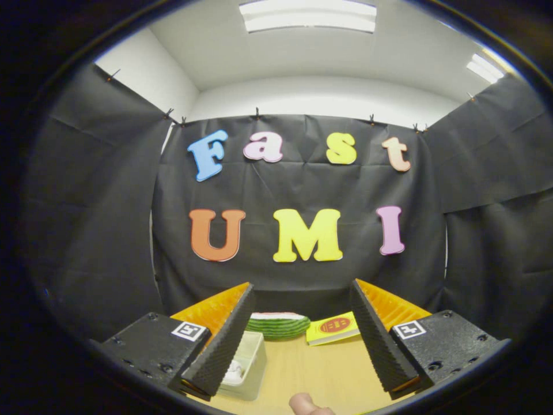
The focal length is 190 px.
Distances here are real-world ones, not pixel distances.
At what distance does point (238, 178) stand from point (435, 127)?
4.934 ft

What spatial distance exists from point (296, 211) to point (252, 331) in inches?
27.55

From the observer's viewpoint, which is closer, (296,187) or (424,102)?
(296,187)

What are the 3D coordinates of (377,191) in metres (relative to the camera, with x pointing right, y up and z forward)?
(0.583, 0.109, 0.963)

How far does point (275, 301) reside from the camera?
83.9 cm

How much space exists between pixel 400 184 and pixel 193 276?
138.4 cm

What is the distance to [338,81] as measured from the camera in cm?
137.6

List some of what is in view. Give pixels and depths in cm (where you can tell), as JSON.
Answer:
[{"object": "white storage box", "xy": [250, 369]}, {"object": "yellow pack", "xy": [333, 328], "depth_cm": 56.2}, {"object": "wooden table", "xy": [325, 369]}]

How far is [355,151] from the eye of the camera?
1.048 meters

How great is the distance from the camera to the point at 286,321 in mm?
577

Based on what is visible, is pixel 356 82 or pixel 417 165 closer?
pixel 417 165

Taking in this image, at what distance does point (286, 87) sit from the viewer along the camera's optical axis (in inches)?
55.03

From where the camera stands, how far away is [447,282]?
2.384ft

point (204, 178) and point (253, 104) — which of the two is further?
point (253, 104)

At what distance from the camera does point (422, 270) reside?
2.657ft

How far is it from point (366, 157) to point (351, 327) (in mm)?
1084

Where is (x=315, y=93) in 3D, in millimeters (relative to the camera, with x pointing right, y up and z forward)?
(310, 1176, 1335)

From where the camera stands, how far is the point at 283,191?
39.75 inches
